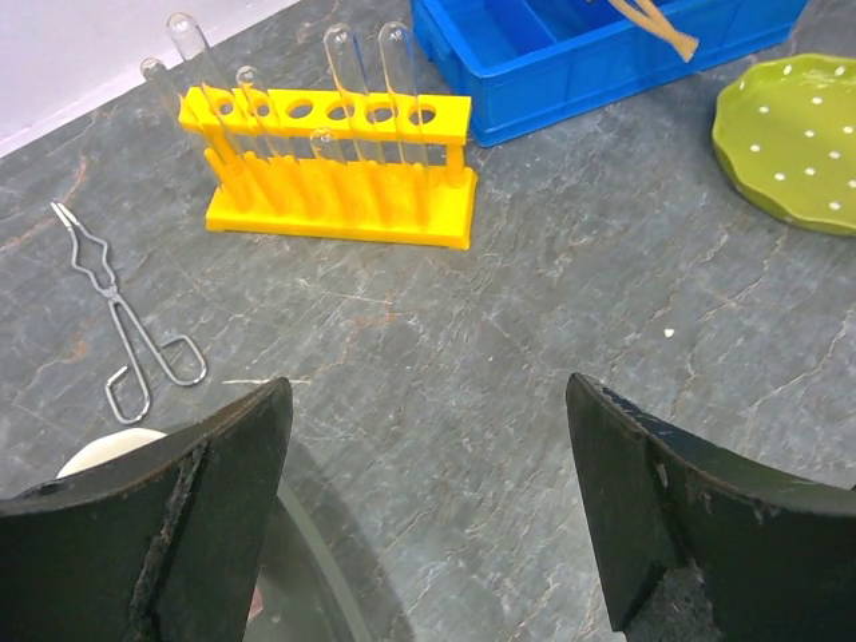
<question>You're trying to reach the yellow rack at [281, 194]. Move left or right?</question>
<answer>left</answer>
<question>How far forward must the end effector still travel before its fingertips draw level with the blue bin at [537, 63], in cm? Leave out the unit.</question>
<answer>34.4</answer>
<question>L/R offset to the blue bin from the tips, in cm?</question>
<answer>8.3 right</answer>
<question>How much approach distance remains between the fingertips and the yellow rack, in cm? Leave out the unit.</question>
<answer>29.3</answer>
